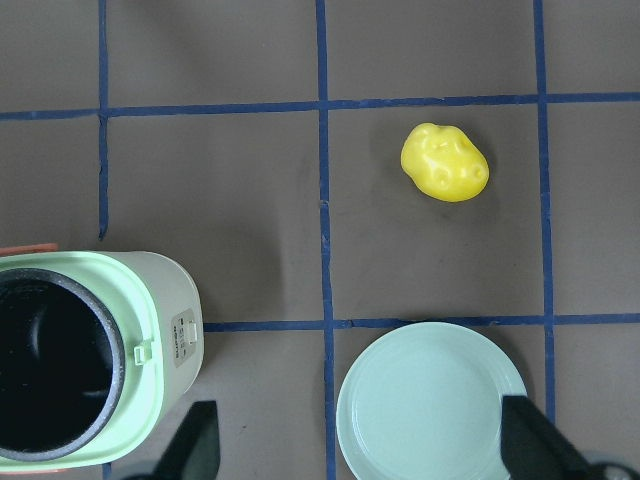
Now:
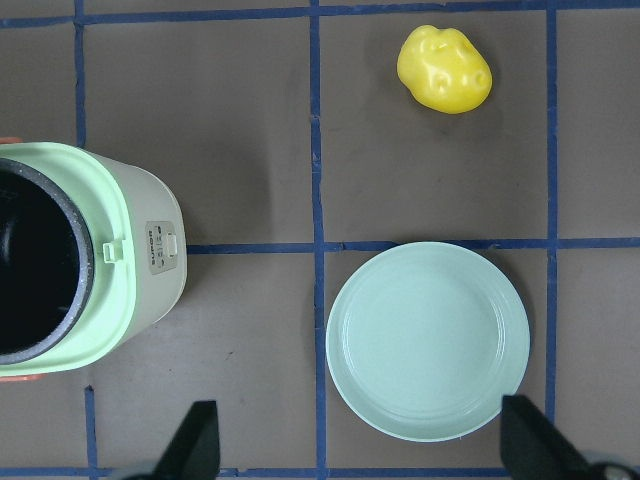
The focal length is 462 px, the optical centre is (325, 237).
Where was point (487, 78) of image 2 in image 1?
[484, 171]
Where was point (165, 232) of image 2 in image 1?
[186, 321]
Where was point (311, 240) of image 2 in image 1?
[321, 318]
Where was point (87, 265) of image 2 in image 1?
[120, 368]
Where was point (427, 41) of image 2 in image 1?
[428, 140]
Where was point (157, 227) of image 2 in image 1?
[180, 319]
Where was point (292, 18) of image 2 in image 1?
[302, 111]
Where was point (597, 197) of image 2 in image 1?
[590, 276]
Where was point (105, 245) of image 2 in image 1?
[136, 348]
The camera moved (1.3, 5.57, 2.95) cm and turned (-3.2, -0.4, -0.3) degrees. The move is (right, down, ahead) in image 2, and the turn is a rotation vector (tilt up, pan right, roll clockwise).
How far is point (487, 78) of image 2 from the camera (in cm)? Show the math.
Same point in image 1: (484, 171)
Lens distortion: small
Corrected for the turn = (484, 171) rotated by (3.2, 0.4, 0.3) degrees = (490, 145)
Disparity in y = 145 − 78 = 67 px
Pixels from centre = 145 − 237 = -92 px
Depth = (focal length × move down − pixels from centre × move ahead) / disparity = (462 × 5.57 − (-92) × 2.95) / 67 = (2573.34 − (-271.4)) / 67 = 2844.74 / 67 = 42.5 cm
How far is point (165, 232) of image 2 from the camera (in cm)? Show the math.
Same point in image 1: (186, 321)
Lens distortion: small
Corrected for the turn = (186, 321) rotated by (3.2, 0.4, 0.3) degrees = (190, 294)
Disparity in y = 294 − 232 = 62 px
Pixels from centre = 294 − 237 = 57 px
Depth = (focal length × move down − pixels from centre × move ahead) / disparity = (462 × 5.57 − 57 × 2.95) / 62 = (2573.34 − 168.15) / 62 = 2405.19 / 62 = 38.8 cm
